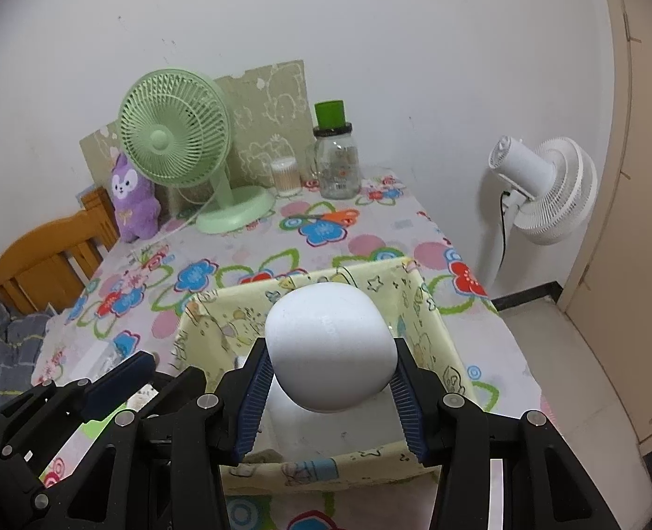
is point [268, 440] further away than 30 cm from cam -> No.
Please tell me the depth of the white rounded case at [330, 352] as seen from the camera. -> 9.8 cm.
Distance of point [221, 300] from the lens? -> 23.7 cm.
